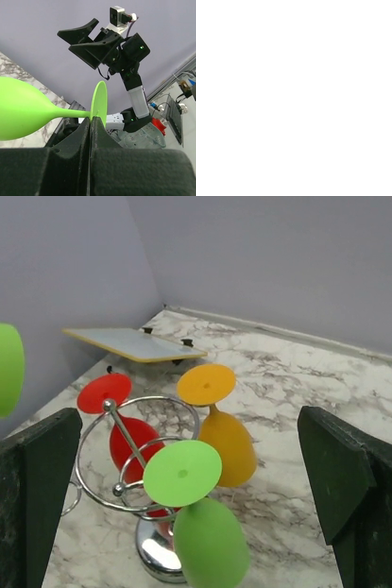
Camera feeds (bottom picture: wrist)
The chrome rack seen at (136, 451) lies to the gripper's left.
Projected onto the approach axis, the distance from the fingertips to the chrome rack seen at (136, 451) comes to 0.145 m.
